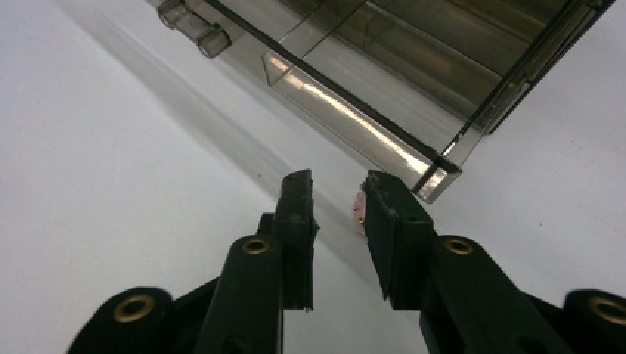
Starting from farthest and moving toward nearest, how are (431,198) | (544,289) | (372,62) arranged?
1. (372,62)
2. (544,289)
3. (431,198)

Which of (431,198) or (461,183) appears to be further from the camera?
(461,183)

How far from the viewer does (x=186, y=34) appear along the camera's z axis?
0.414 ft

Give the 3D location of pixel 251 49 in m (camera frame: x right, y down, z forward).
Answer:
(-0.022, -0.046, 0.115)

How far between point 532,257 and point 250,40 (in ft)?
0.47

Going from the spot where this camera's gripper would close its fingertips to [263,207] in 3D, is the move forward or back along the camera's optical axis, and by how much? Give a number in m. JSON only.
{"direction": "forward", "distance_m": 0.031}

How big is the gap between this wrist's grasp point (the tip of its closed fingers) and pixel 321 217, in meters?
0.03

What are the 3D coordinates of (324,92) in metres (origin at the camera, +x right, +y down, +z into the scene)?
(0.004, -0.026, 0.100)

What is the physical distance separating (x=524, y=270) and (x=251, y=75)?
16.0cm

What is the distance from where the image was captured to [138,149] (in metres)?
0.16

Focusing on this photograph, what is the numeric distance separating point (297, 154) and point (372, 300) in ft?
0.24

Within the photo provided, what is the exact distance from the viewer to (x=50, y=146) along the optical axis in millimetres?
158

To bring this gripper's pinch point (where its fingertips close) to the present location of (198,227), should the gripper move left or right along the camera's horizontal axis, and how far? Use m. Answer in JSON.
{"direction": "left", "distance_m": 0.059}

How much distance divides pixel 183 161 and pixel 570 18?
6.23 inches

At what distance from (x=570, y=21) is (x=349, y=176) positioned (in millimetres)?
95

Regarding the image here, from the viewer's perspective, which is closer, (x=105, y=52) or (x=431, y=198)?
(x=431, y=198)

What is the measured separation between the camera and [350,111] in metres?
0.10

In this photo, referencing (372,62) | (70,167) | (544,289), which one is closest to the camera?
(544,289)

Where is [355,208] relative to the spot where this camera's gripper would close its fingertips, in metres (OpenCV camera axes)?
(0.010, 0.008, 0.029)

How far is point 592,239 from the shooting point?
13.7 centimetres

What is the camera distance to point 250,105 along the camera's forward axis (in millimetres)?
168

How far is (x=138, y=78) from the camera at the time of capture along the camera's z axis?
0.18m

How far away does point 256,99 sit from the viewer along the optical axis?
0.555ft

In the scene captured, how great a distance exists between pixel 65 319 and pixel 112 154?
0.242 ft

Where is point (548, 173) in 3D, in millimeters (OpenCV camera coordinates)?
(112, -1, 151)

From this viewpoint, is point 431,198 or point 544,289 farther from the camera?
point 544,289

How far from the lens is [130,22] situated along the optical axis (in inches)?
7.67
